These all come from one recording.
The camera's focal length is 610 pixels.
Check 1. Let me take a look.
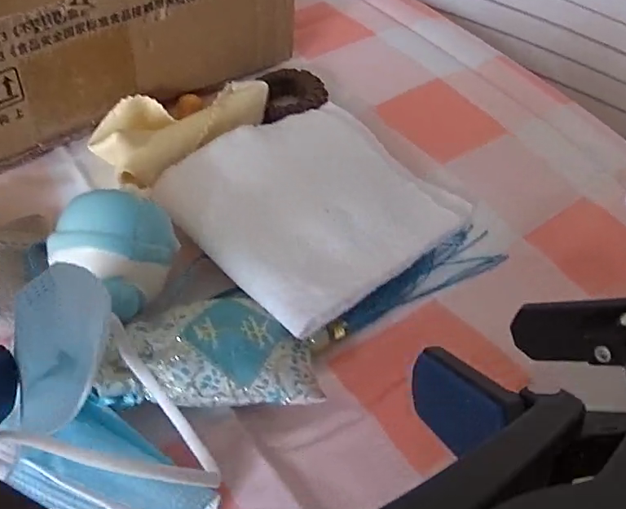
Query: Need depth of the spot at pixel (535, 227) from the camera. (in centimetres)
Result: 27.5 cm
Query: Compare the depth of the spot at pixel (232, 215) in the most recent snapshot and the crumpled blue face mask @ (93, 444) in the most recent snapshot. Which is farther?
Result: the spot at pixel (232, 215) in the most recent snapshot
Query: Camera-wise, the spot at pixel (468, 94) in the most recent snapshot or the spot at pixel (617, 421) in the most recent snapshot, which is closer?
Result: the spot at pixel (617, 421) in the most recent snapshot
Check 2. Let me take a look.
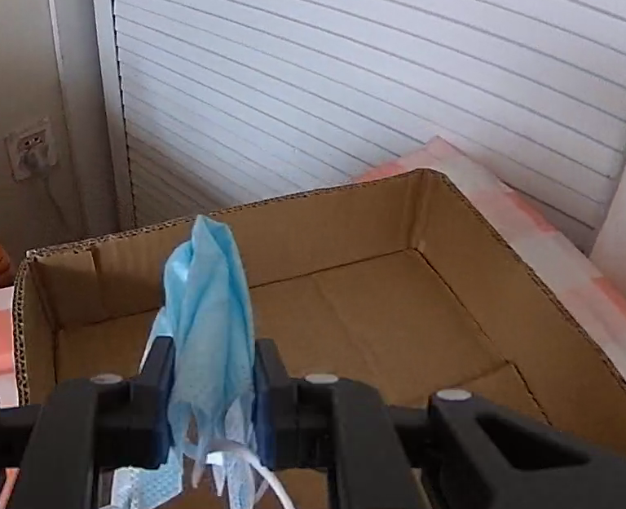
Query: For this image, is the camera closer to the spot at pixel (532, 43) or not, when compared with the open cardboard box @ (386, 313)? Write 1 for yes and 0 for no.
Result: 0
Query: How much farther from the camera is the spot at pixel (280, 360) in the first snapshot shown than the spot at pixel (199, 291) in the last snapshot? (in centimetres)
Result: 6.3 cm
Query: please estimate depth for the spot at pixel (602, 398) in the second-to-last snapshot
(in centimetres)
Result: 21.4 cm
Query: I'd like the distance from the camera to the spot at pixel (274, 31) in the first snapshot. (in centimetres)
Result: 32.0 cm
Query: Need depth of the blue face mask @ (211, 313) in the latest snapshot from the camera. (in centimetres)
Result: 13.6 cm
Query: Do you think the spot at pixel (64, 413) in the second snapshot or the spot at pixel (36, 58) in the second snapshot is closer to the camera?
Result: the spot at pixel (64, 413) in the second snapshot
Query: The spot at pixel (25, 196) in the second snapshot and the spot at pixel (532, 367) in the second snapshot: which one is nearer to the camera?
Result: the spot at pixel (532, 367) in the second snapshot
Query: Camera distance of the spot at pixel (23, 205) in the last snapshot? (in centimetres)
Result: 95.2 cm
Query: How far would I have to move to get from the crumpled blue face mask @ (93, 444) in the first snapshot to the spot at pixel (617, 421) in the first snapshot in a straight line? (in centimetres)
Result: 14.9 cm
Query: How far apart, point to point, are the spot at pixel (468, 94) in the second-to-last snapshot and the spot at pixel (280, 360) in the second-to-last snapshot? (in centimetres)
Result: 21.9 cm
